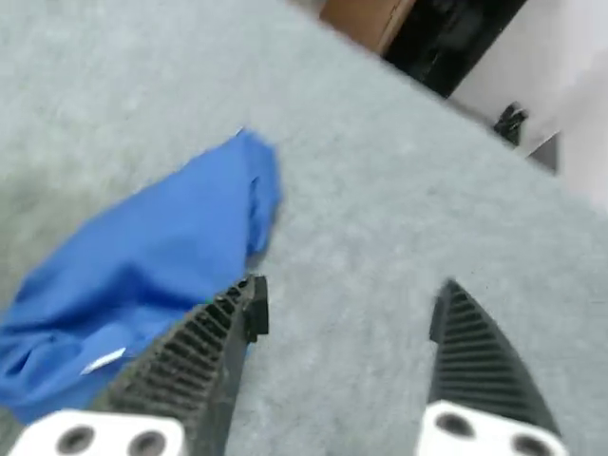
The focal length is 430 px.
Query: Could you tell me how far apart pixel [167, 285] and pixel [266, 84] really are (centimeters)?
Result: About 23.7 cm
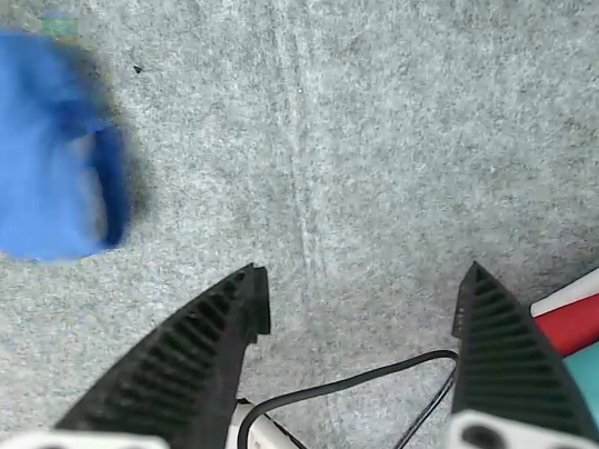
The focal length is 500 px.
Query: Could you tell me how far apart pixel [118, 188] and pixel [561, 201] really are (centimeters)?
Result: About 19.4 cm
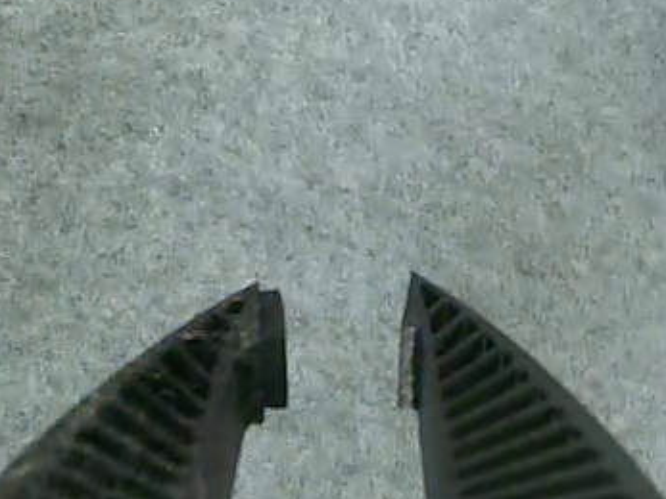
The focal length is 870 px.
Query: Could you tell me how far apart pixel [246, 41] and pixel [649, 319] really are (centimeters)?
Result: About 29.0 cm
